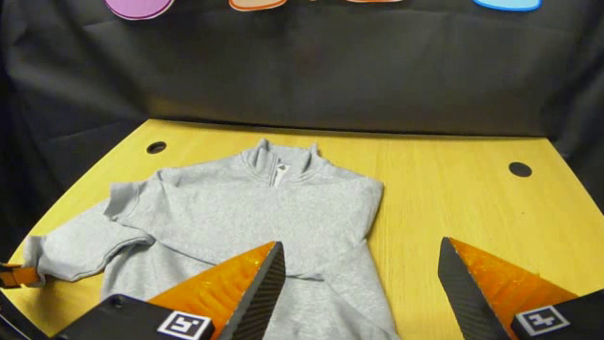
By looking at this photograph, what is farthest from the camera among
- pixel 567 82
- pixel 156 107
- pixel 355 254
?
pixel 156 107

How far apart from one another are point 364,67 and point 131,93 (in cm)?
60.5

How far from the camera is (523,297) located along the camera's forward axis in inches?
3.17

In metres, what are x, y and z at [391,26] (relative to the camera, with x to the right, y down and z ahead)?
(0.165, -0.311, 0.508)

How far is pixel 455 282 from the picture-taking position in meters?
0.12

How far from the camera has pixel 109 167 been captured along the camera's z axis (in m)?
0.62

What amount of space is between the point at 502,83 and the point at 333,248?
0.54 metres

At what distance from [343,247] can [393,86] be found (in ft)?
1.28

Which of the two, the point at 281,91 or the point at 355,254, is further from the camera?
the point at 281,91

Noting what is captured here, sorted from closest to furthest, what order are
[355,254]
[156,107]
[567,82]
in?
[355,254]
[567,82]
[156,107]

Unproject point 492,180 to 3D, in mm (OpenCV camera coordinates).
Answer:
(367, 38, 517)

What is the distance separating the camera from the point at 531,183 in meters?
0.50

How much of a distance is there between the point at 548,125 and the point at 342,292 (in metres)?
0.70

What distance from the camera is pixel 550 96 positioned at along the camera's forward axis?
0.54 meters

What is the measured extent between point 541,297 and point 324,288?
32.0cm

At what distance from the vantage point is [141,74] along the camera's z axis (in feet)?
2.16

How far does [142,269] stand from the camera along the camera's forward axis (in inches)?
15.68

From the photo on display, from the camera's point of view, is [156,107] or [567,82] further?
[156,107]

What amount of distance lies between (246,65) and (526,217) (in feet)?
2.13

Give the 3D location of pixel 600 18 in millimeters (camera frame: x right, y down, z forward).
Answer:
(719, -391, 382)

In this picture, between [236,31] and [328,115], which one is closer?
[236,31]

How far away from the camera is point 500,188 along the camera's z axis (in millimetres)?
499

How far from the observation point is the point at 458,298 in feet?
0.37
